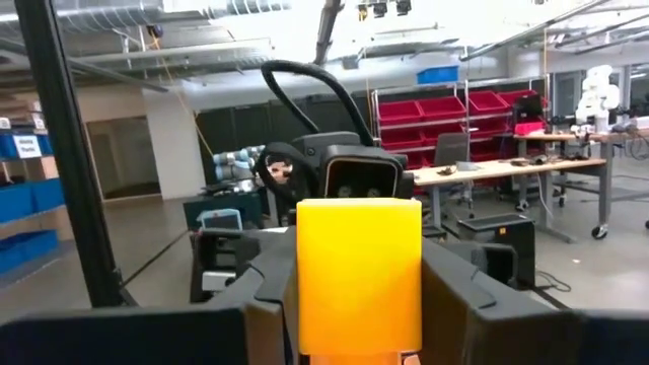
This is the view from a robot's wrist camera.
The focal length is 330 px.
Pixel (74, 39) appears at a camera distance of 4.34 meters.
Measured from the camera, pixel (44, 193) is 3.52 meters away.
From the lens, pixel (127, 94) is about 5.12 meters away.
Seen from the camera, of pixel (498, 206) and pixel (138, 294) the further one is pixel (498, 206).
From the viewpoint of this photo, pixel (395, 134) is 4.30 meters away.
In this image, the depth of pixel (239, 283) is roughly 0.07 meters.
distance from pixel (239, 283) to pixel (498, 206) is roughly 4.54 meters
